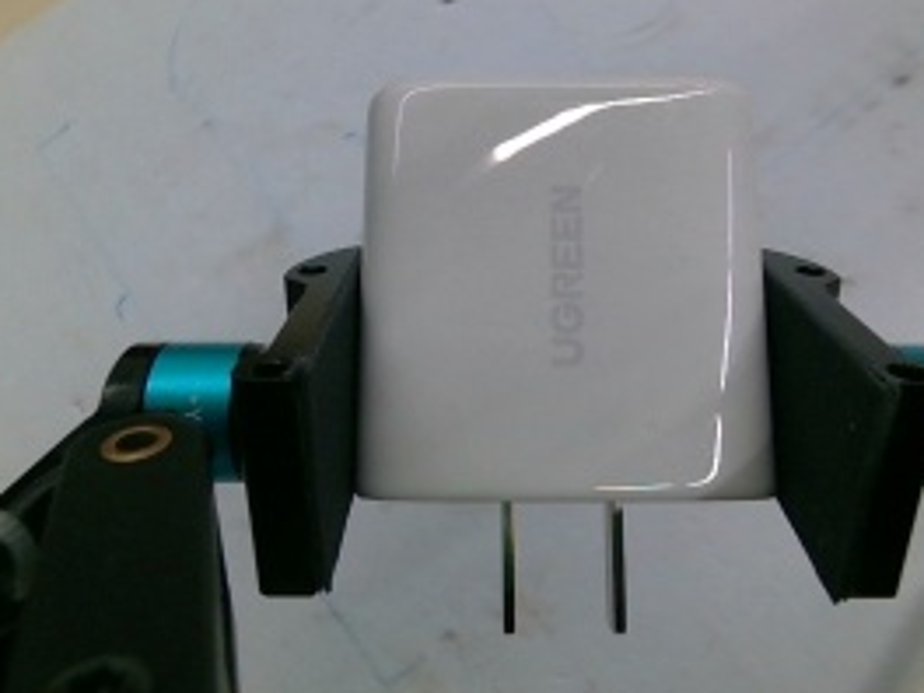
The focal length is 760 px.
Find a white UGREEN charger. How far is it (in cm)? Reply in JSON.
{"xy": [565, 306], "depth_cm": 9.5}
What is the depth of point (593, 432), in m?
0.093
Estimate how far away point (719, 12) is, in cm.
24.9
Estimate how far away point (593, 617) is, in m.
0.210
